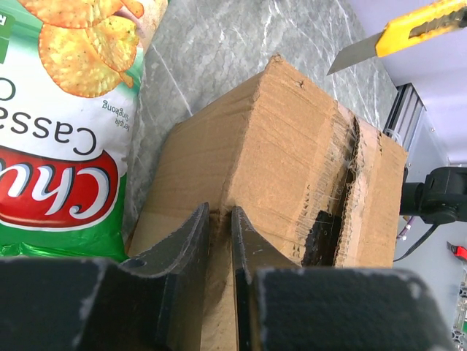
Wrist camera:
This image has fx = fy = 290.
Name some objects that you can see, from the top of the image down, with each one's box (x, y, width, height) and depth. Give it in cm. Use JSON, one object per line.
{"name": "green white chip bag", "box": [0, 0, 168, 261], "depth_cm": 18.5}
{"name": "brown cardboard box", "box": [130, 56, 276, 294], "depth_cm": 16.4}

